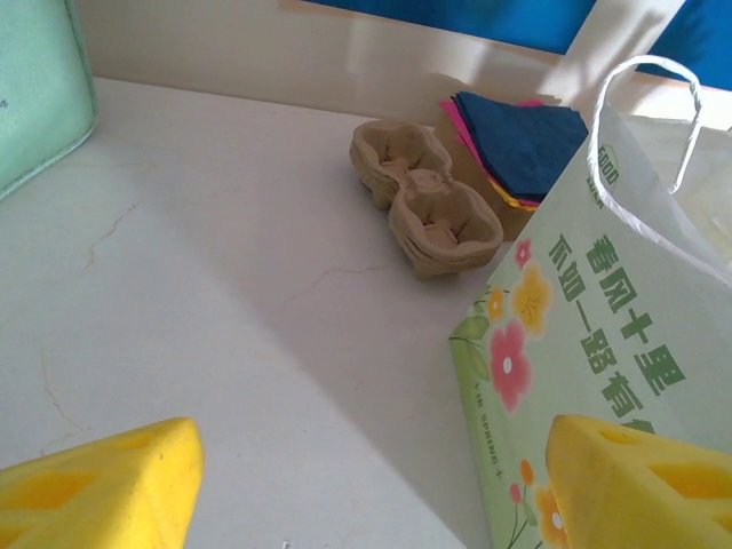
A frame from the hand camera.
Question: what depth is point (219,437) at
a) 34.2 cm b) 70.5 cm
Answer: a

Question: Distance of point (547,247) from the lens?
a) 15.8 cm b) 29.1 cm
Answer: b

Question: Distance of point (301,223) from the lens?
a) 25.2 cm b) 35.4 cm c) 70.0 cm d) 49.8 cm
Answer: d

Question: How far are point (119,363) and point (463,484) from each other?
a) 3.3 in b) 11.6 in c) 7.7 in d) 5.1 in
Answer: b

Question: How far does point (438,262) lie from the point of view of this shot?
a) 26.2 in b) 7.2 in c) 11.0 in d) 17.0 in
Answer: d

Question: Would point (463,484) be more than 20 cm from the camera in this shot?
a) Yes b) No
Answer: a

